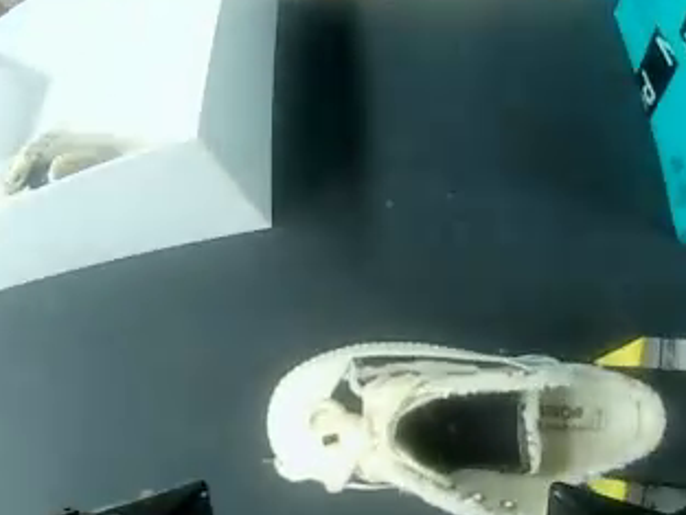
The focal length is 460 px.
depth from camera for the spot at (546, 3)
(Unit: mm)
Its depth is about 419 millimeters.

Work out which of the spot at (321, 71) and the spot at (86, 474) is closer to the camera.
The nearer one is the spot at (86, 474).

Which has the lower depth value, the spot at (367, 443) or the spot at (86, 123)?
I'd say the spot at (367, 443).

